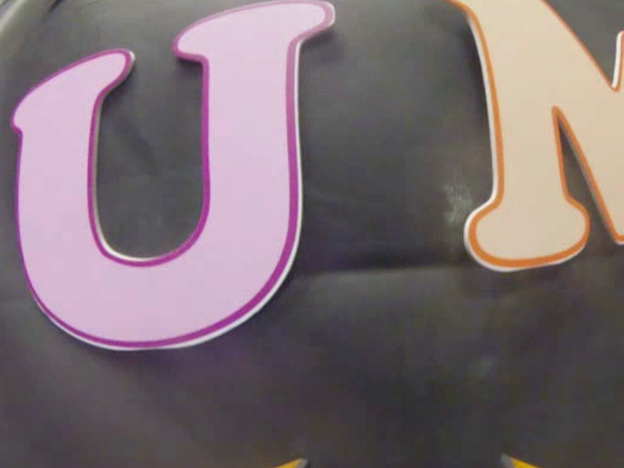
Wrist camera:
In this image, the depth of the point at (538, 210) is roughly 25 centimeters.
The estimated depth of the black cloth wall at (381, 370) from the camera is 25 centimeters.
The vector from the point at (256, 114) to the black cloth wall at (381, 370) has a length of 23 centimeters.
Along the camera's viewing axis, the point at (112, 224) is 27 centimeters out.
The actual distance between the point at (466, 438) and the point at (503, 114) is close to 29 centimeters.
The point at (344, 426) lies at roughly 25 centimeters from the camera.
